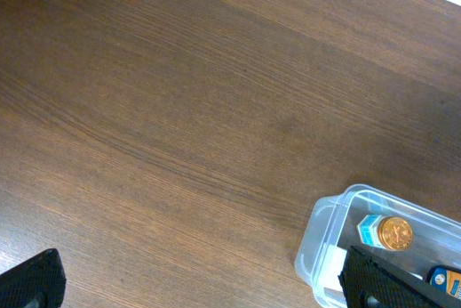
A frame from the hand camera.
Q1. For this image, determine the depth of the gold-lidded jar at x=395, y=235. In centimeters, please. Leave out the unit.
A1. 33.9

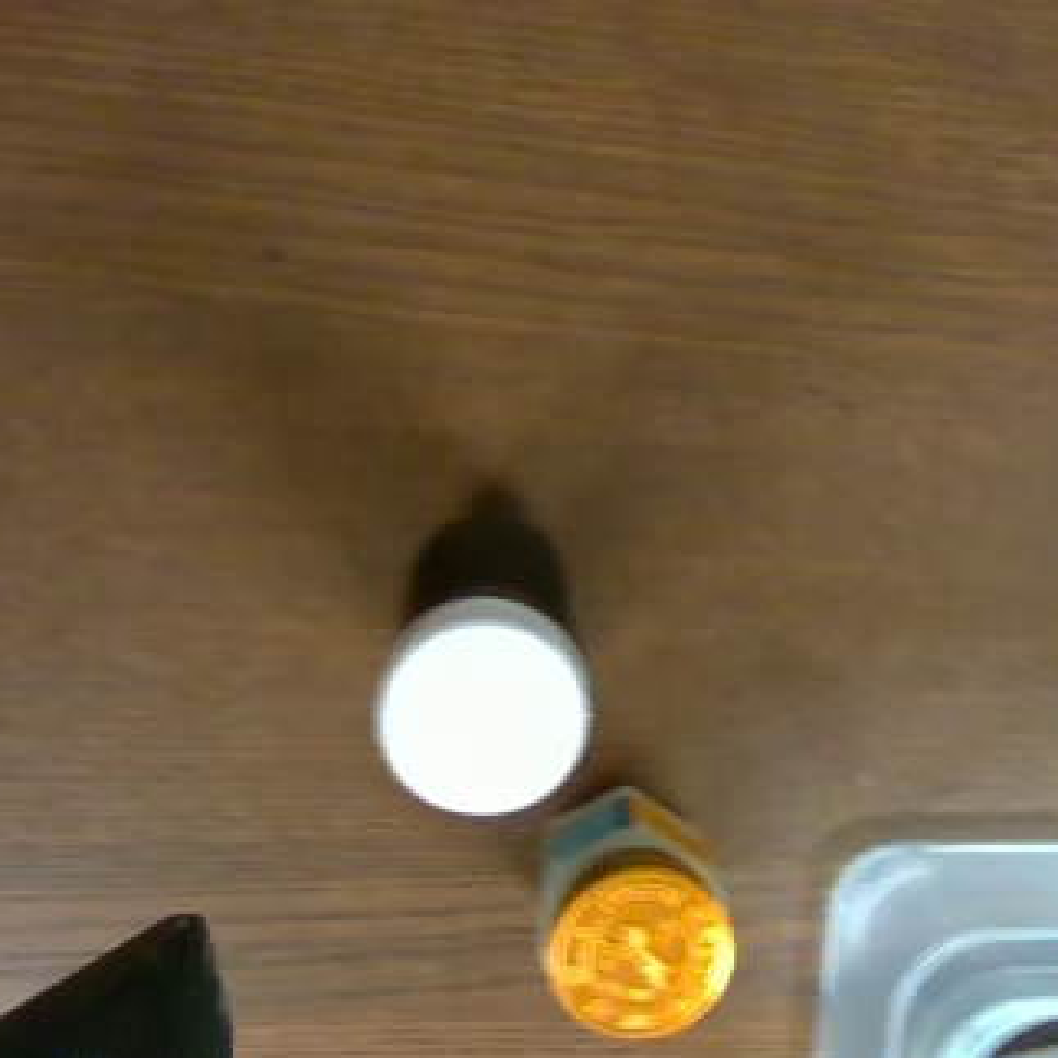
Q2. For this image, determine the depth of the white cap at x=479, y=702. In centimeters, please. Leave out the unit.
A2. 15.7

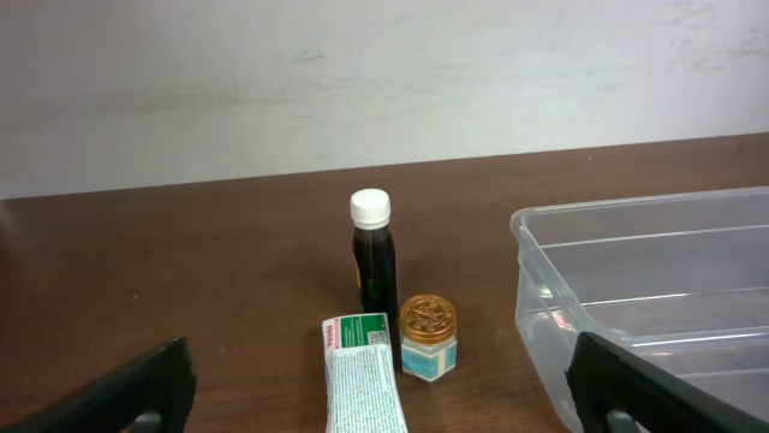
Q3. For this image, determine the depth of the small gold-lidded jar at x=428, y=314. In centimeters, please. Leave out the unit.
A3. 27.1

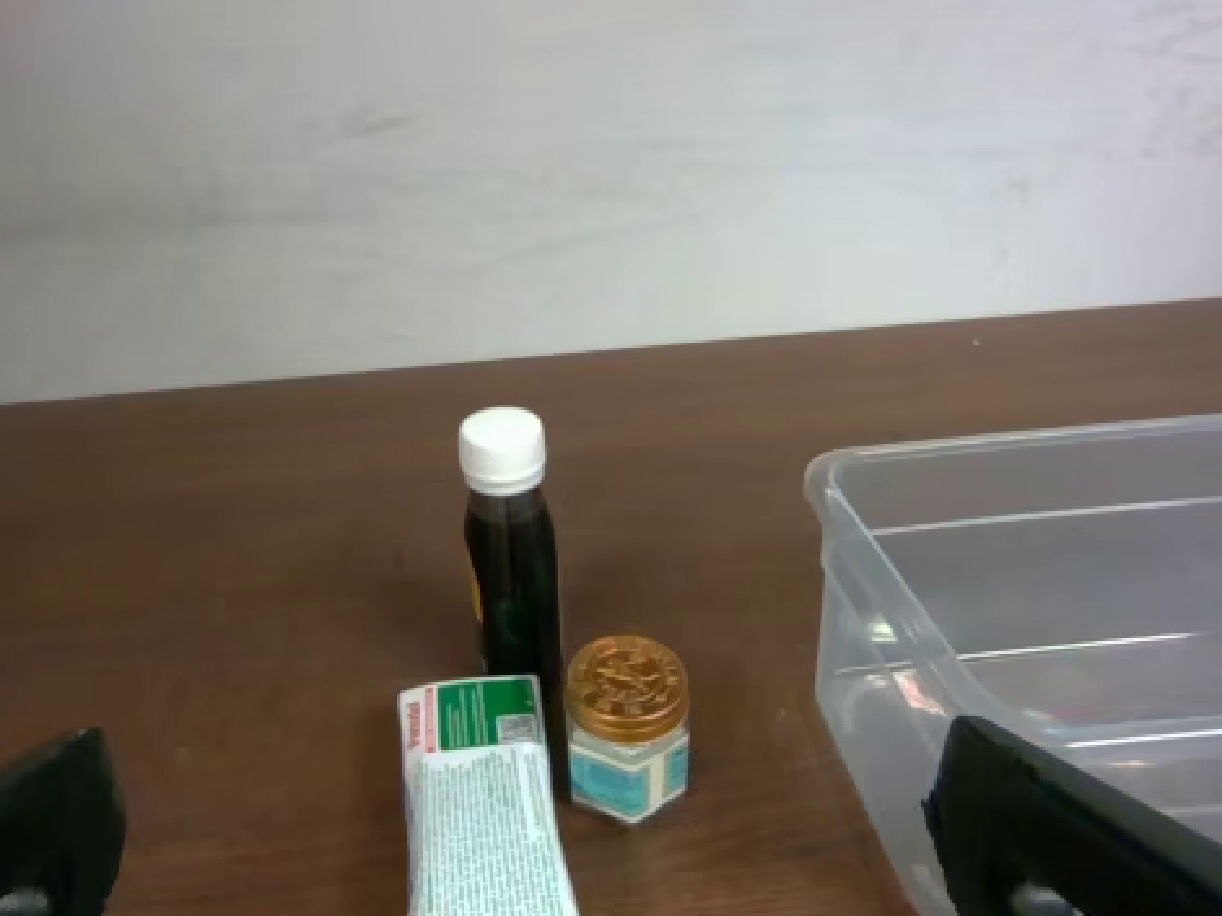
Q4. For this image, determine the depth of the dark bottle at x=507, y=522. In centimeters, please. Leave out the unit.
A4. 29.6

